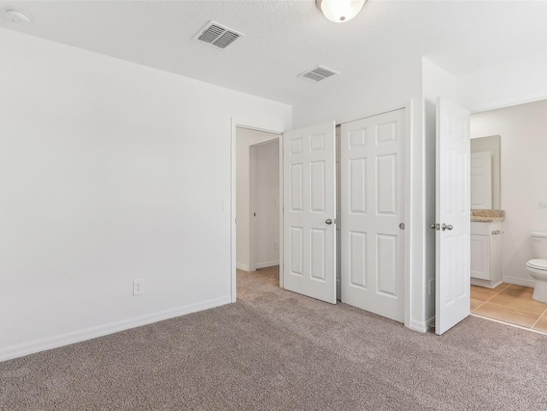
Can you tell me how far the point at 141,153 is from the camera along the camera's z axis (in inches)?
107

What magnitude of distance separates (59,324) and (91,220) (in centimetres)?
84

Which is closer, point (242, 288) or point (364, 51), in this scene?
point (364, 51)

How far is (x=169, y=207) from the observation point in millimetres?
2887

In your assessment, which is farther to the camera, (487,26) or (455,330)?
(455,330)

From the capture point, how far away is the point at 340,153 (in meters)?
3.35

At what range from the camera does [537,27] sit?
2.20m

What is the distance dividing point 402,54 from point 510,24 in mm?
712

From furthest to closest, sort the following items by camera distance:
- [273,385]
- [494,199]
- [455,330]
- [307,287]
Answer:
[494,199] > [307,287] > [455,330] > [273,385]

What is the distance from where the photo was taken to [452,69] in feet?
9.50

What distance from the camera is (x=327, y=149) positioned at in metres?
3.33

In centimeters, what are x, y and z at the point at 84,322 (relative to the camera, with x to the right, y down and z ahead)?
(-155, 96, 242)

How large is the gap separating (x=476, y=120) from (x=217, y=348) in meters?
4.55

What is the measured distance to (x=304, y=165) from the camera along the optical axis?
3575 mm

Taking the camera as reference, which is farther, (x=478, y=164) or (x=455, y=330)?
(x=478, y=164)

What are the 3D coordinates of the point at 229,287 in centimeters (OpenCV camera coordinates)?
(-49, 90, 333)

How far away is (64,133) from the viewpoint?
91.8 inches

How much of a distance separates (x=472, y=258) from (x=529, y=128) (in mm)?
1806

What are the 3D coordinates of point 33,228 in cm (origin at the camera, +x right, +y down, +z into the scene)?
(-180, 17, 221)

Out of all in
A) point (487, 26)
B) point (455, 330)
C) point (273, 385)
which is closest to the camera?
point (273, 385)

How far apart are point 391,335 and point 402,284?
1.62 ft

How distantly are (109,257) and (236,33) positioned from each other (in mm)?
2079

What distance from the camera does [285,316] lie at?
9.65ft
